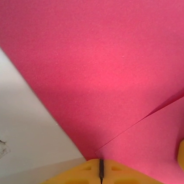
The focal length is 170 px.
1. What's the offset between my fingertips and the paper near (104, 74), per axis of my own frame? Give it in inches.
0.1 inches right, 1.8 inches up and 1.0 inches forward
